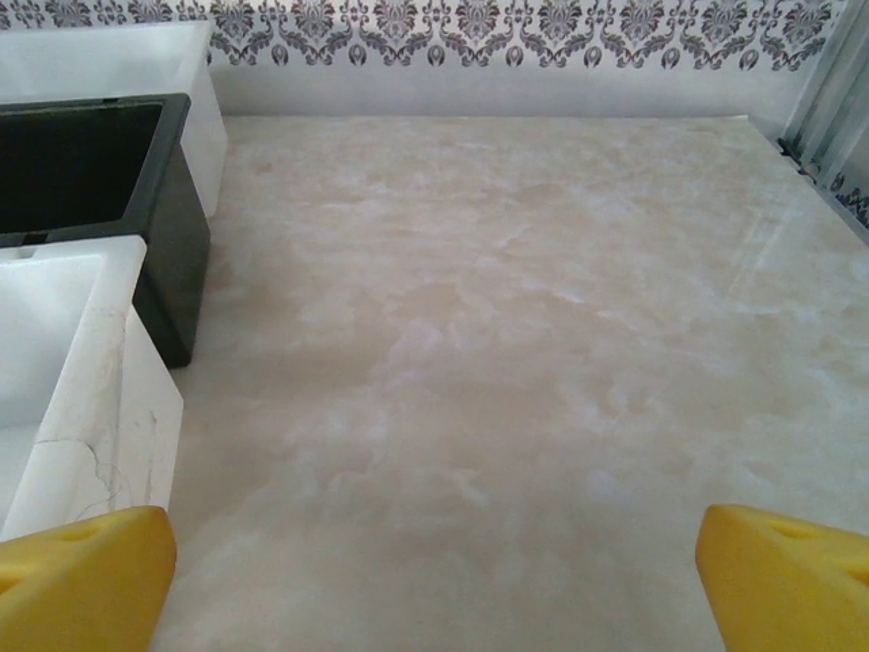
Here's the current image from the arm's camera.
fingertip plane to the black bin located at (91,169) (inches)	8.1
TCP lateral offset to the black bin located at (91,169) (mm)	171 to the left
